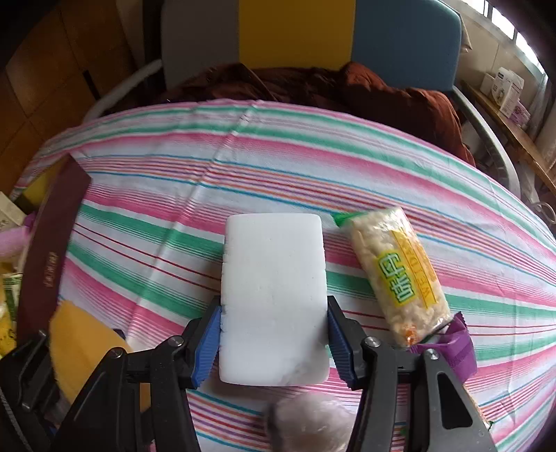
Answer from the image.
How far does the surface at (183, 193) lie from the point of view of this shot? Reply in plain English.
Roughly 19.0cm.

Where along the depth axis is the snack packet at (400, 278), counting from the camera? Reply in plain English.
It's about 12.7cm away.

